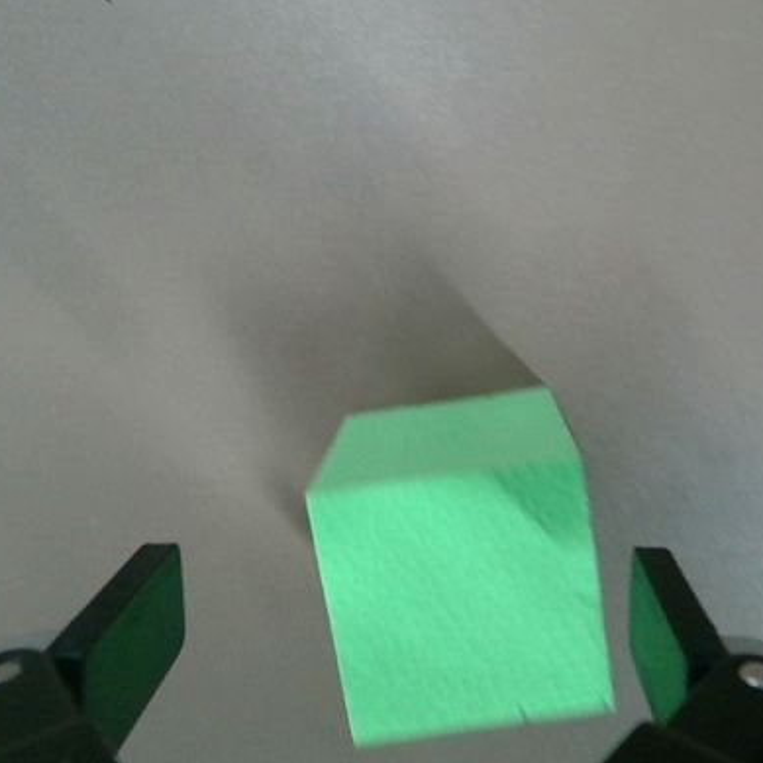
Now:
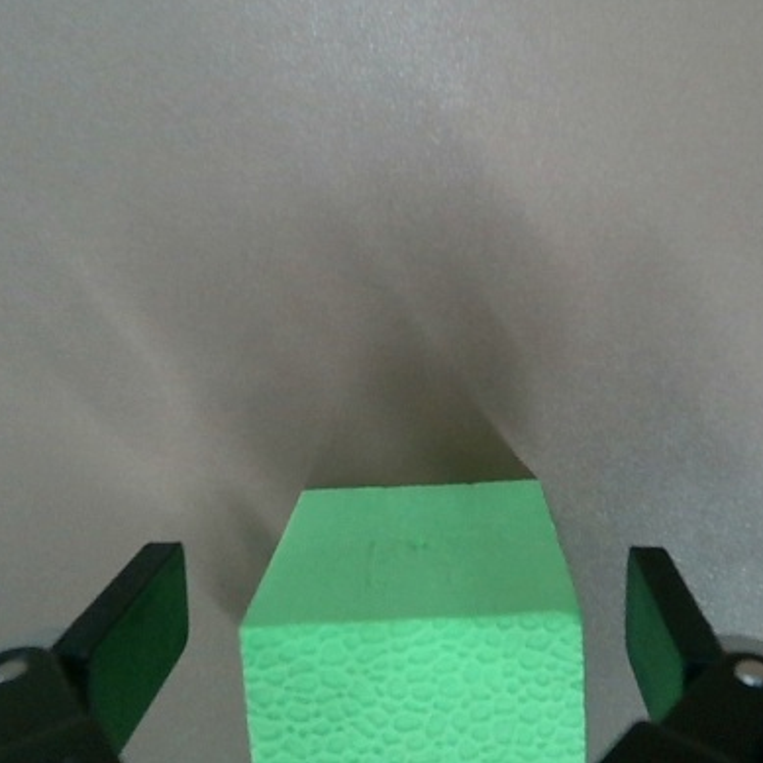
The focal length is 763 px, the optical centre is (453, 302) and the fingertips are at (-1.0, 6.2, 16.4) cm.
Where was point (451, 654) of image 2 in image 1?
[482, 506]
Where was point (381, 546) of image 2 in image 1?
[416, 440]
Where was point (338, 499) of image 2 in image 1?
[377, 417]
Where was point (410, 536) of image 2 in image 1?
[440, 433]
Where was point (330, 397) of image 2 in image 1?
[353, 355]
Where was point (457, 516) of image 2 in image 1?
[480, 418]
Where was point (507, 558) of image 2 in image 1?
[522, 436]
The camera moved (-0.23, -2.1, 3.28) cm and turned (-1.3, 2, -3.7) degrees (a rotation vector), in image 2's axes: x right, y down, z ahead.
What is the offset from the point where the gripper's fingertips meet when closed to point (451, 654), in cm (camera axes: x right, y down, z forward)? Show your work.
Match in image 1: (482, 506)
Lens distortion: small
Corrected for the turn = (482, 506) rotated by (1.3, -2, 3.7) degrees = (443, 488)
Shift in y = 488 - 654 = -166 px
Pixels from centre = 488 - 302 = 186 px
Depth = (focal length * move down - pixels from centre * move ahead) / shift = (763 * (-2.1) - 186 * 3.28) / (-166) = (-1602.3 - 610.08) / (-166) = -2212.38 / (-166) = 13.3 cm
Right of the camera = (x - centre x) * depth / focal length = (451 - 453) * 13.3 / 763 = 0.0 cm
Down from the camera = (y - centre y) * depth / focal length = (654 - 302) * 13.3 / 763 = 6.1 cm
From the fingertips = (right, down, depth) - fingertips = (0.0, 6.1, 13.3) - (-1.0, 6.2, 16.4) = (1.0, -0.1, -3.1) cm
Would closing now pinch that exact spot? maybe
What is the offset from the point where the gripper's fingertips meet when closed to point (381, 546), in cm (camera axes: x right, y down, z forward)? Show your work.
Match in image 1: (416, 440)
Lens distortion: small
Corrected for the turn = (416, 440) rotated by (1.3, -2, 3.7) degrees = (381, 419)
Shift in y = 419 - 546 = -127 px
Pixels from centre = 419 - 302 = 117 px
Depth = (focal length * move down - pixels from centre * move ahead) / shift = (763 * (-2.1) - 117 * 3.28) / (-127) = (-1602.3 - 383.76) / (-127) = -1986.06 / (-127) = 15.6 cm
Right of the camera = (x - centre x) * depth / focal length = (381 - 453) * 15.6 / 763 = -1.5 cm
Down from the camera = (y - centre y) * depth / focal length = (546 - 302) * 15.6 / 763 = 5.0 cm
From the fingertips = (right, down, depth) - fingertips = (-1.5, 5.0, 15.6) - (-1.0, 6.2, 16.4) = (-0.5, -1.2, -0.8) cm
Would closing now pinch that exact spot? maybe
